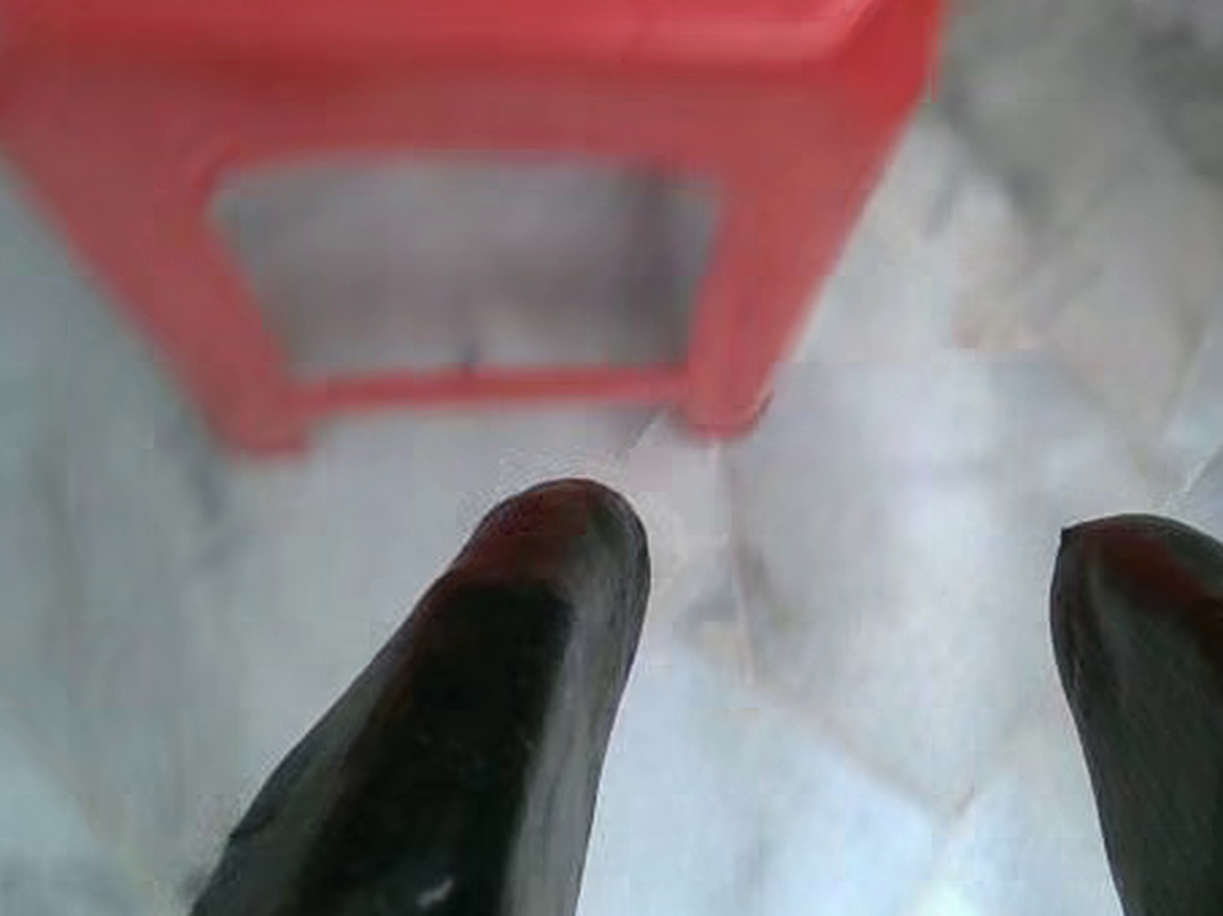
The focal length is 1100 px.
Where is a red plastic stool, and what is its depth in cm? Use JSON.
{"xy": [149, 39], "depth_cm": 25.3}
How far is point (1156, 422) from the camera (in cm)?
80.1
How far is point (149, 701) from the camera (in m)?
0.64
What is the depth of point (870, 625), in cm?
72.3
